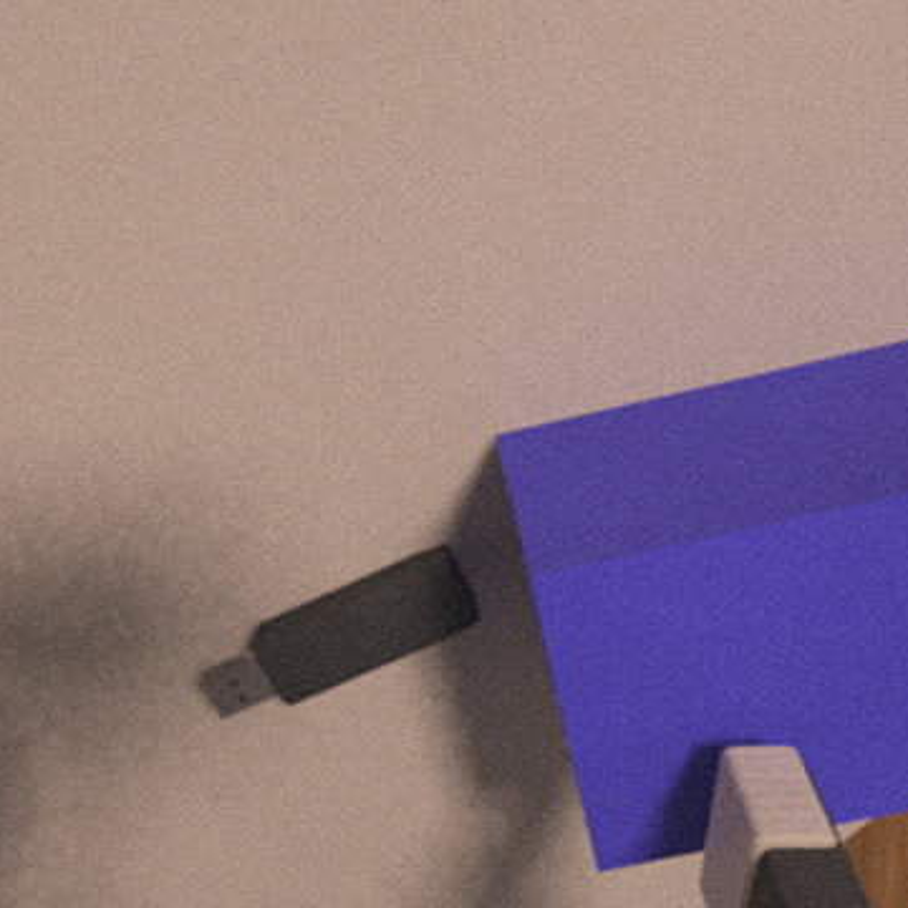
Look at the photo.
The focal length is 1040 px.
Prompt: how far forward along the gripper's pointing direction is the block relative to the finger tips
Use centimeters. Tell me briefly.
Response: Close to 0.8 centimeters.

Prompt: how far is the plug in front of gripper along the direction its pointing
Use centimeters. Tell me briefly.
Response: 4.5 centimeters in the pointing direction.

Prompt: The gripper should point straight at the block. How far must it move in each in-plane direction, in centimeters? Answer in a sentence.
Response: Go 6.8 centimeters to the right and 3.4 centimeters up.

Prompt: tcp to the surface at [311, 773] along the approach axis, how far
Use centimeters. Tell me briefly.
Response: Roughly 5.1 centimeters.

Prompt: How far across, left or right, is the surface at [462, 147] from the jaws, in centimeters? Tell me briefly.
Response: 1.7 centimeters to the right.

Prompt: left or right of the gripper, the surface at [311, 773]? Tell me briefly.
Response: Left, judging by the image.

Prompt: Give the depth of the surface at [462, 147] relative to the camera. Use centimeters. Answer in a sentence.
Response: The camera is 15.9 centimeters from the surface at [462, 147].

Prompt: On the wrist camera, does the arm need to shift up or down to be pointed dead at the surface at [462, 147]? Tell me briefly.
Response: Up, toward the surface at [462, 147].

